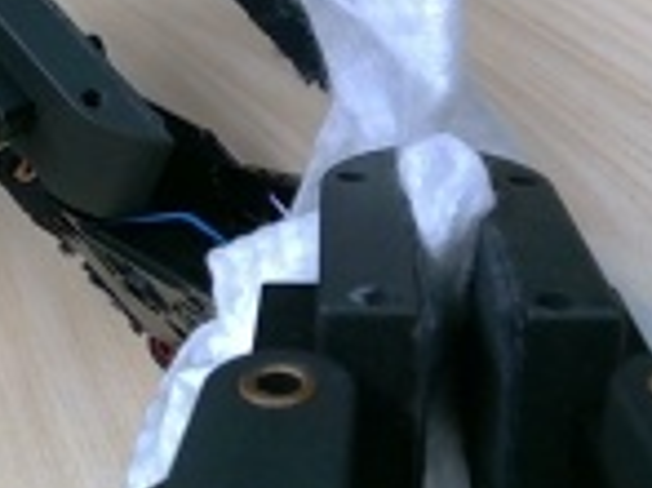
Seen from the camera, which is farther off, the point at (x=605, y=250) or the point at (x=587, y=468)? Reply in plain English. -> The point at (x=605, y=250) is farther.
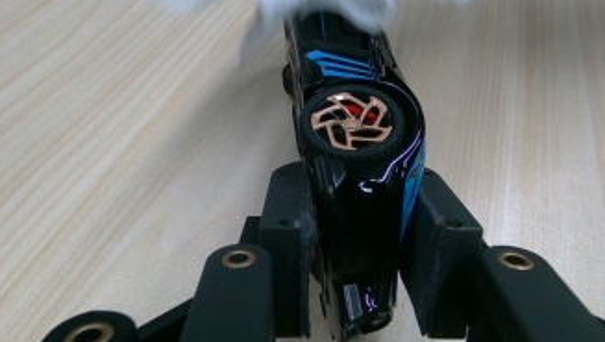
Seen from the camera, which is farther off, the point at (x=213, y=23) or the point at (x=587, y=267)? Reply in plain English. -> The point at (x=213, y=23) is farther.
